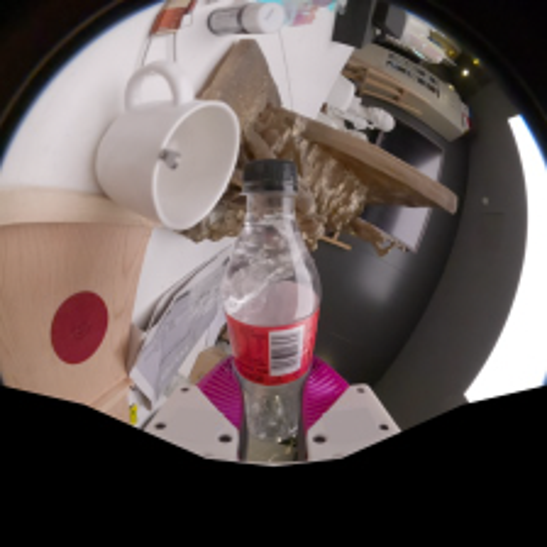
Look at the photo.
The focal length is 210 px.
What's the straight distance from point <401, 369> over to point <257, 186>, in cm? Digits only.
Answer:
288.5
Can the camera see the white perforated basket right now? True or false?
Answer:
False.
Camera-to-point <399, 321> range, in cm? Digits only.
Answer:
225.4
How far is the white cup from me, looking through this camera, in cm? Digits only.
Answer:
7.8
